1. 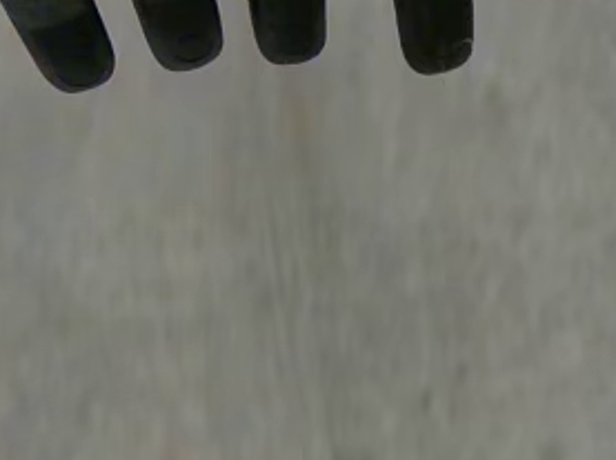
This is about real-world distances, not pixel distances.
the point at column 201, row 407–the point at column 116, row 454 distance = 2.7 inches.
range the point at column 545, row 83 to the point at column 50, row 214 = 16.9 inches.
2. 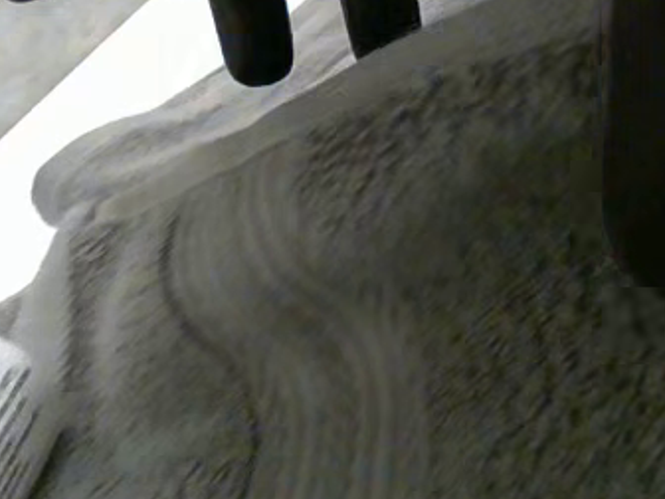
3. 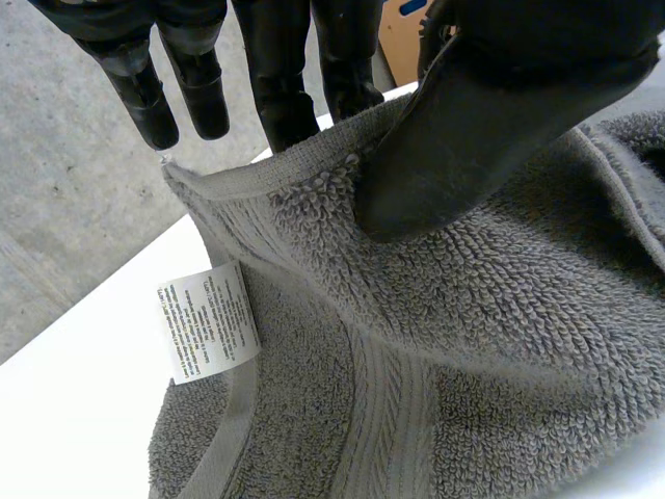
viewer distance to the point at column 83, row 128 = 25.4 inches.
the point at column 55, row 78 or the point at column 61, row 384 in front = The point at column 61, row 384.
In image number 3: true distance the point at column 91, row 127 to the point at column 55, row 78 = 3.2 inches.
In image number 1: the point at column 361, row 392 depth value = 28.0 inches.
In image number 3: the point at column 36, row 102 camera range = 23.5 inches.
